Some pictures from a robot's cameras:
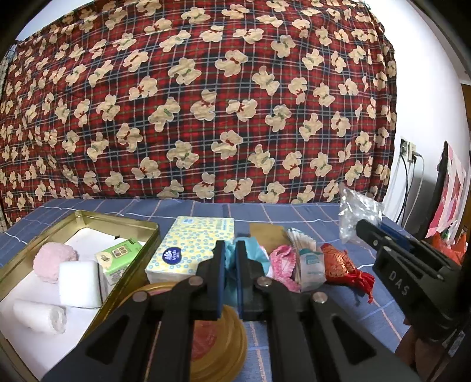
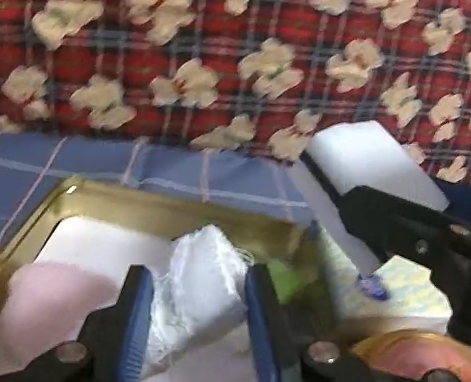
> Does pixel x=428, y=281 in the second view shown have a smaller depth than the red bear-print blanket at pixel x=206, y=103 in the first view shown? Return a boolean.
true
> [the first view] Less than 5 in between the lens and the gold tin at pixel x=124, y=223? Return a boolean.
false
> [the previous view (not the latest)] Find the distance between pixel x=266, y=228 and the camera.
11.0 in
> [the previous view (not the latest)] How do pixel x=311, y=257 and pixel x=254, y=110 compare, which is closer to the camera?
pixel x=311, y=257
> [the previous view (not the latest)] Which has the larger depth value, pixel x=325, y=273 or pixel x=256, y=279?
pixel x=325, y=273
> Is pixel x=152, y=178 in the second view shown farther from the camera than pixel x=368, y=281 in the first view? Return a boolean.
true
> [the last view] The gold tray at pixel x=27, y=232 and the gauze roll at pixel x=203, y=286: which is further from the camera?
the gold tray
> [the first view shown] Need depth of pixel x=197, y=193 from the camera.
18.6 in
